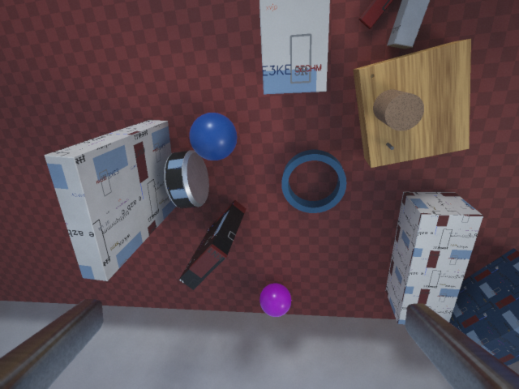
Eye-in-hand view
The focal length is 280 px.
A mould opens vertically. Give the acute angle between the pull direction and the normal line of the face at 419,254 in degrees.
0
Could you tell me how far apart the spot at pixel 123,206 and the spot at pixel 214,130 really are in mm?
146
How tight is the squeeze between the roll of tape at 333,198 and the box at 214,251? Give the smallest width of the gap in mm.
75
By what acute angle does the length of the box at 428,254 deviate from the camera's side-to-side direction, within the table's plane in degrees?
87
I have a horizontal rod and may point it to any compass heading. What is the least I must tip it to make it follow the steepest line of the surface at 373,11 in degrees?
0
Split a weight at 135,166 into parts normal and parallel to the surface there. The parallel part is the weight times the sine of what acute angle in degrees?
90
